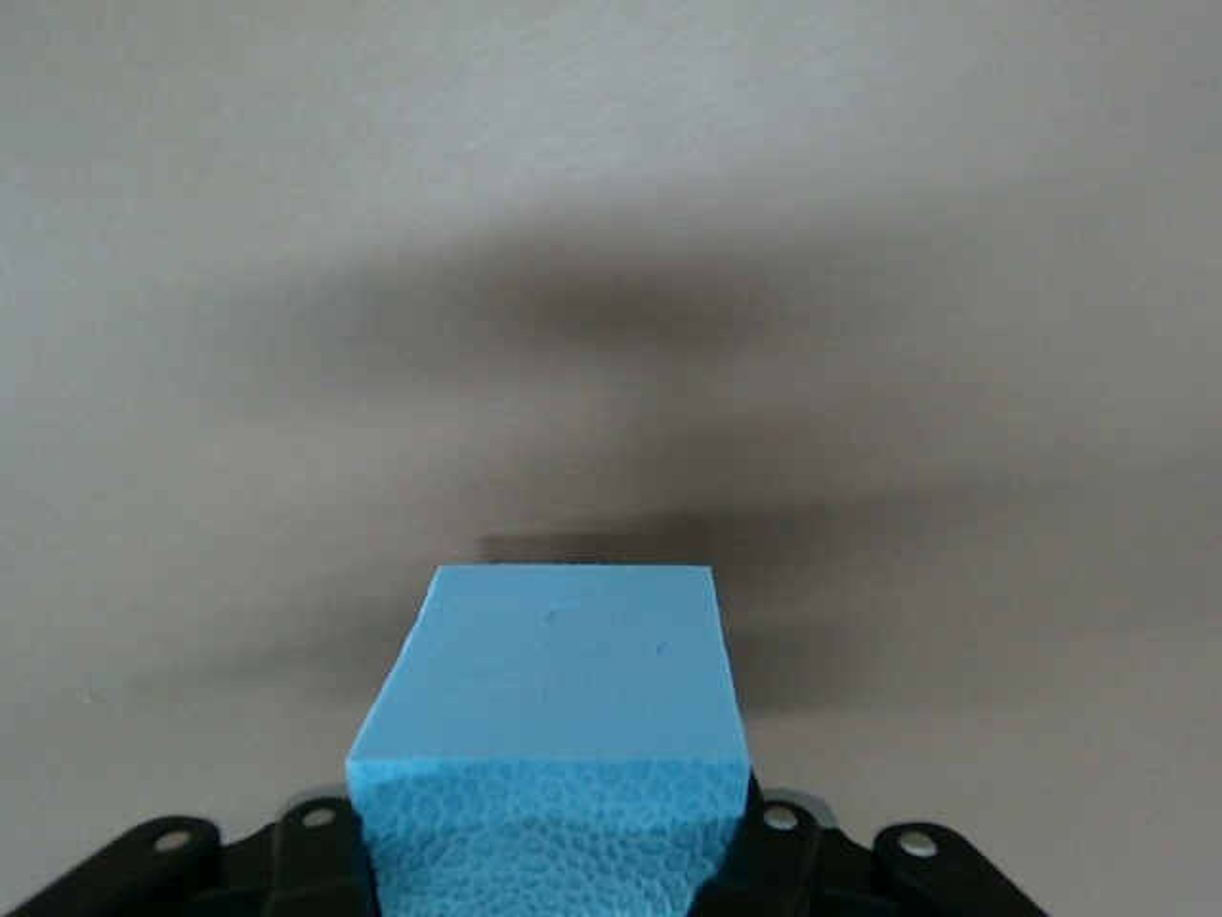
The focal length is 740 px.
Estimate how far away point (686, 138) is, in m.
0.142
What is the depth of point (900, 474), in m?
0.168
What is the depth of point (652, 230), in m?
0.149
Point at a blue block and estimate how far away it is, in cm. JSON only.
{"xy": [548, 763], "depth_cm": 10.8}
